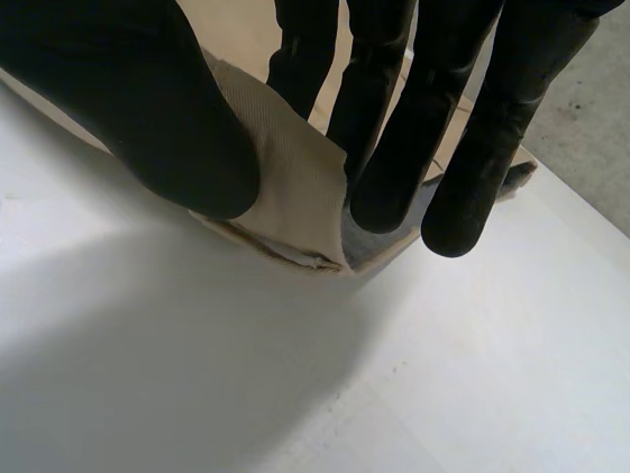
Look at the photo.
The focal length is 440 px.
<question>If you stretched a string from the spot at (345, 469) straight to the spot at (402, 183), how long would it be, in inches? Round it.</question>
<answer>about 3in</answer>
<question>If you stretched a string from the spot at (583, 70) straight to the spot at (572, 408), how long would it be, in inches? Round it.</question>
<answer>about 19in</answer>
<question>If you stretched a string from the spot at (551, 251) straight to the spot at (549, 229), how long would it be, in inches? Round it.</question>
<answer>about 2in</answer>
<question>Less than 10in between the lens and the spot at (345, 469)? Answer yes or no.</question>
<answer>yes</answer>
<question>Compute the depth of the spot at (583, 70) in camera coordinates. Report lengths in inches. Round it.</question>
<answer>about 22in</answer>
